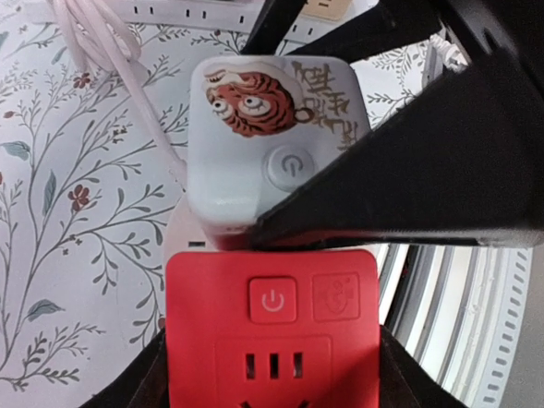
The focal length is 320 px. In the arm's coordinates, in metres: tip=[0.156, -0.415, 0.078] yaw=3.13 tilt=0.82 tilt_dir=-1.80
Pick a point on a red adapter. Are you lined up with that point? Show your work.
Red adapter: pixel (272, 330)
Going straight down, the gripper lands at: (274, 345)
Gap right in the image: about -0.005 m
Gap up in the image: about 0.008 m
Image right, in the arm's axes = (cos(yaw), sin(yaw)) = (cos(3.13), sin(3.13)) = (-1.000, 0.012)
Image up, in the arm's axes = (-sin(yaw), cos(yaw)) = (-0.012, -1.000)
Move = gap right * image right + gap up * image up = -0.005 * (-1.000, 0.012) + 0.008 * (-0.012, -1.000) = (0.005, -0.008) m
Goal = tip + move = (0.156, -0.415) + (0.005, -0.008) = (0.161, -0.423) m
Length of the move = sqrt(0.005^2 + (-0.008)^2) = 0.009 m
Lined up (within 0.02 m)? 0.009 < 0.02, so yes
